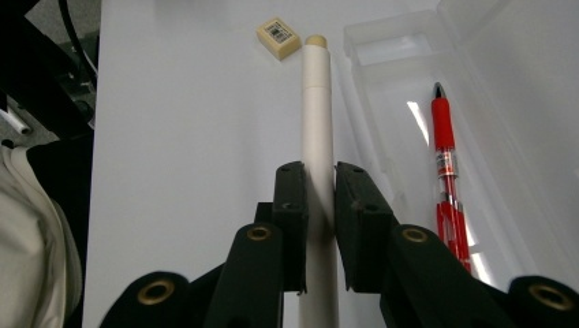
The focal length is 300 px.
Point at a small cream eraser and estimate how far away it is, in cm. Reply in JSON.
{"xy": [277, 37], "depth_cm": 23.8}
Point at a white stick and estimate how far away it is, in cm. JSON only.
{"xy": [318, 301], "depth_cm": 7.9}
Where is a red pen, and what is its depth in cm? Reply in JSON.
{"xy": [451, 224], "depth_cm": 16.7}
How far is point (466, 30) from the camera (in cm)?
20.1
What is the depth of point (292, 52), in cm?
24.6
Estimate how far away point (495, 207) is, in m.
0.18
